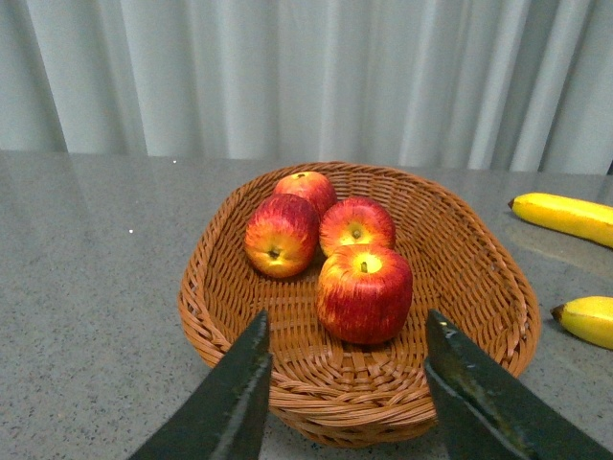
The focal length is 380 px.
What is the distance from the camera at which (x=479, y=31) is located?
1.900 ft

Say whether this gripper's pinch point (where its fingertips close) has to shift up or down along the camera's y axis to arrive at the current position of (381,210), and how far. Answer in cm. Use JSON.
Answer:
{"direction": "up", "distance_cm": 4.3}

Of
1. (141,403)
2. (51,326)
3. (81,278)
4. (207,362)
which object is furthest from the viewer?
(81,278)

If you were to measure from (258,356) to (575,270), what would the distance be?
1.389ft

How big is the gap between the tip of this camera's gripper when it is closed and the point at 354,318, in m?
0.154

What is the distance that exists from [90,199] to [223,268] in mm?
320

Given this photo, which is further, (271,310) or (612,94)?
(612,94)

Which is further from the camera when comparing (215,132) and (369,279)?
(215,132)

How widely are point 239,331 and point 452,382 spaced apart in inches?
8.44

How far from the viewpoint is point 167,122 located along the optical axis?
26.01 inches

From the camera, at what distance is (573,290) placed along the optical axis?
0.360 meters

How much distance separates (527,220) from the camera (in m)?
0.480

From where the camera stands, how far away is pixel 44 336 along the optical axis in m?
0.297

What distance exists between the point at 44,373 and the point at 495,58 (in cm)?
67.7

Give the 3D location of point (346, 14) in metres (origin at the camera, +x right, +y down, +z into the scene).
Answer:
(0.060, -0.326, 0.561)

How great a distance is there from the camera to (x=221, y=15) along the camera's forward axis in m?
0.571

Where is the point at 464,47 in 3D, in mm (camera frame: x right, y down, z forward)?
(248, -295, 595)

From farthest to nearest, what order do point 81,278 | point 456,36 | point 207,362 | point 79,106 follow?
point 79,106
point 456,36
point 81,278
point 207,362

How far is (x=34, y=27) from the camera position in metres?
0.587

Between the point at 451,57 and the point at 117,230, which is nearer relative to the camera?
the point at 117,230

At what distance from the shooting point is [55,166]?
629 millimetres

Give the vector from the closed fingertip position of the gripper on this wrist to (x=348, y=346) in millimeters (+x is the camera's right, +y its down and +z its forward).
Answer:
(22, 60, 179)

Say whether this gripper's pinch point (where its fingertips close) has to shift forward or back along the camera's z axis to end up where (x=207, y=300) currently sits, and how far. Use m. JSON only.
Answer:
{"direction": "forward", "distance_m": 0.148}

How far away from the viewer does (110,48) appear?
63.9cm

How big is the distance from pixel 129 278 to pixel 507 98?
2.018 feet

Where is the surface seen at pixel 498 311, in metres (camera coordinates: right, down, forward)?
(0.129, 0.051, 0.255)

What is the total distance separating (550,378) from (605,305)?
3.11 inches
